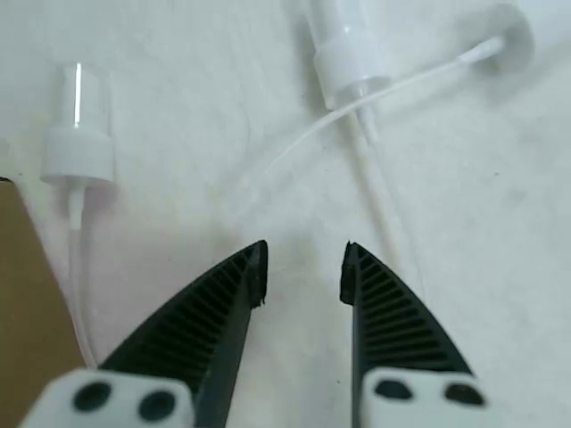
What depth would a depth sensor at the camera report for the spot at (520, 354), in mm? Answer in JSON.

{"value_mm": 142}

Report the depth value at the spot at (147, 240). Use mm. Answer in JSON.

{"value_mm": 157}

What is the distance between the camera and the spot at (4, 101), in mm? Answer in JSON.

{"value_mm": 166}

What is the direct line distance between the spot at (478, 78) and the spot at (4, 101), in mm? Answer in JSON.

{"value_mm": 189}

